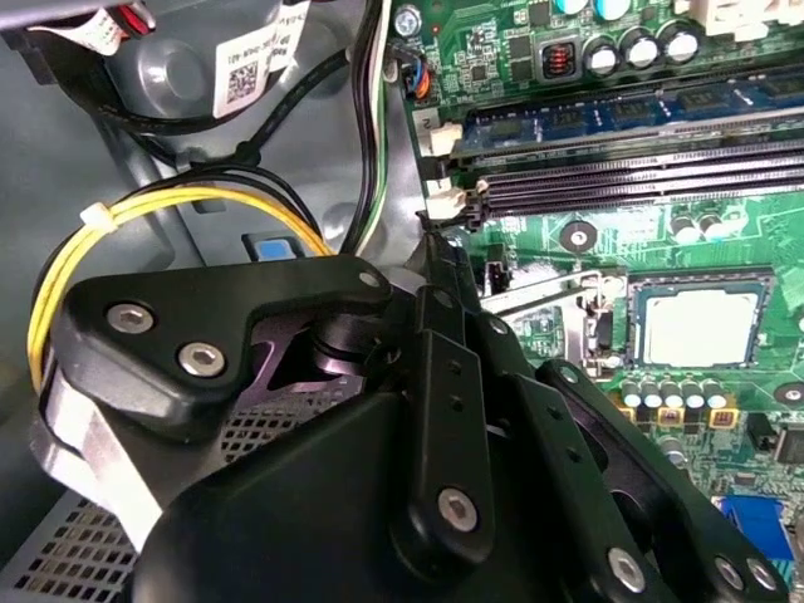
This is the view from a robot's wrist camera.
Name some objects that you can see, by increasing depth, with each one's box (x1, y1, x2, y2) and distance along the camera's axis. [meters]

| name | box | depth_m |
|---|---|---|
| white cable tag | [212, 24, 276, 118] | 0.076 |
| white cable tag | [270, 0, 310, 72] | 0.082 |
| white cable tag | [28, 9, 124, 57] | 0.100 |
| white cable tag | [79, 202, 118, 234] | 0.113 |
| yellow cable | [28, 187, 334, 392] | 0.124 |
| green motherboard | [394, 0, 803, 119] | 0.139 |
| black cable | [188, 163, 322, 236] | 0.139 |
| black cable | [31, 168, 322, 308] | 0.145 |
| black cable | [339, 0, 382, 254] | 0.145 |
| silver capacitor | [670, 215, 701, 245] | 0.155 |
| green motherboard | [454, 192, 804, 525] | 0.162 |
| black cable | [129, 49, 348, 168] | 0.183 |
| silver capacitor | [702, 379, 727, 410] | 0.188 |
| silver capacitor | [681, 379, 705, 410] | 0.188 |
| silver capacitor | [660, 379, 683, 408] | 0.192 |
| silver capacitor | [639, 379, 662, 408] | 0.192 |
| silver capacitor | [621, 379, 642, 408] | 0.196 |
| silver capacitor | [658, 437, 688, 469] | 0.213 |
| blue connector | [720, 495, 795, 587] | 0.219 |

